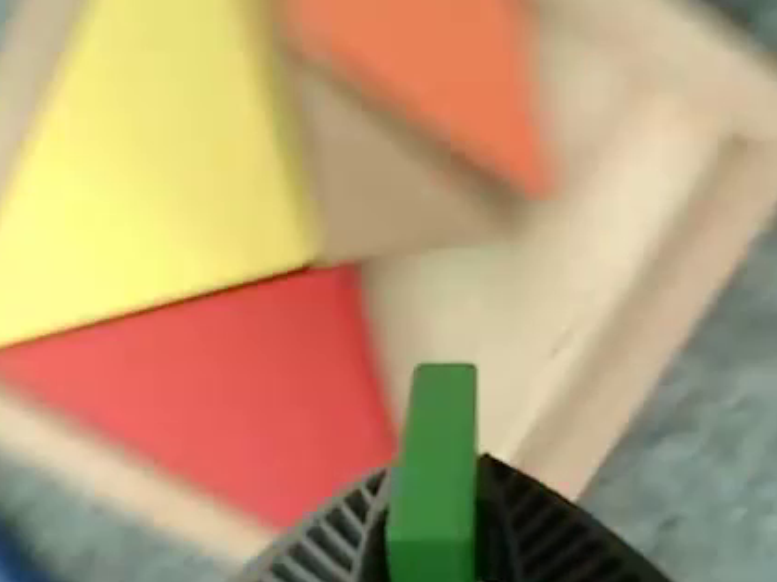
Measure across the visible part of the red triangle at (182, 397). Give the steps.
Real size ≈ 3.5 cm
Endpoints: (160, 309), (208, 496)
Size in pixels = sqrt((208 - 160)^2 + (496 - 309)^2) = 193 px
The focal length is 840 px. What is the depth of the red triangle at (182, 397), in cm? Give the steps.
Distance = focal length * real size / size in pixels = 840 * 3.5 / 193 = 15.2 cm
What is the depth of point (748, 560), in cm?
16.9
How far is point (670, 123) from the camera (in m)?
0.143
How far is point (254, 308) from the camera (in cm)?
14.4
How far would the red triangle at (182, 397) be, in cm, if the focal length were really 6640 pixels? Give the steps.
Distance = focal length * real size / size in pixels = 6640 * 3.5 / 193 = 120.4 cm
